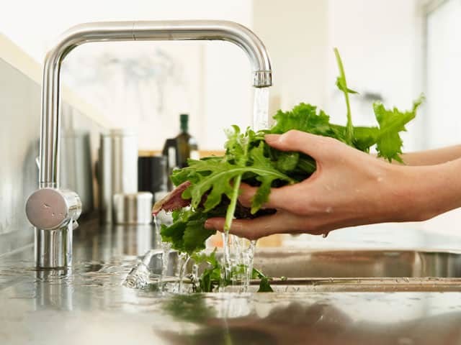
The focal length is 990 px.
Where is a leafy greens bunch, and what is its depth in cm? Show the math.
Position in the image: (271, 165)
Opposite edges: (163, 226), (422, 98)
Apparent size = sqrt((422 - 163)^2 + (226 - 98)^2) = 289 px
Real size ≈ 28.4 cm
Distance from the camera = focal length * real size / apparent size = 990 * 28.4 / 289 = 97.3 cm
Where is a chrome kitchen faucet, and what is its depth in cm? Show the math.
Position in the image: (67, 203)
Opposite edges: (26, 212), (190, 20)
Apparent size = sqrt((190 - 26)^2 + (212 - 20)^2) = 253 px
Real size ≈ 28.4 cm
Distance from the camera = focal length * real size / apparent size = 990 * 28.4 / 253 = 111.1 cm
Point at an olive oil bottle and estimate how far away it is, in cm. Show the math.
Position in the image: (180, 148)
Opposite edges: (168, 190), (188, 114)
Apparent size = sqrt((188 - 168)^2 + (190 - 114)^2) = 79 px
Real size ≈ 17.4 cm
Distance from the camera = focal length * real size / apparent size = 990 * 17.4 / 79 = 218.1 cm
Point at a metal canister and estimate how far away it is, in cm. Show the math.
Position in the image: (116, 168)
Opposite edges: (106, 223), (123, 129)
Apparent size = sqrt((123 - 106)^2 + (223 - 129)^2) = 96 px
Real size ≈ 19.5 cm
Distance from the camera = focal length * real size / apparent size = 990 * 19.5 / 96 = 201.1 cm
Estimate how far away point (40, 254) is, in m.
1.116
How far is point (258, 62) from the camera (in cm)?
109.9
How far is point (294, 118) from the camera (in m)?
0.991
